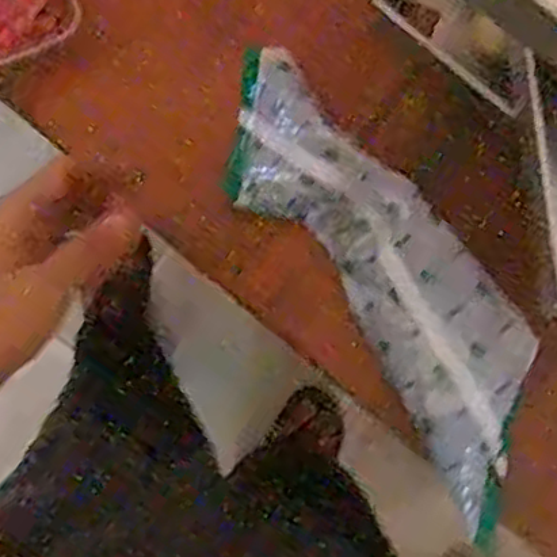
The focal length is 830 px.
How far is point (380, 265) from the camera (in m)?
0.533
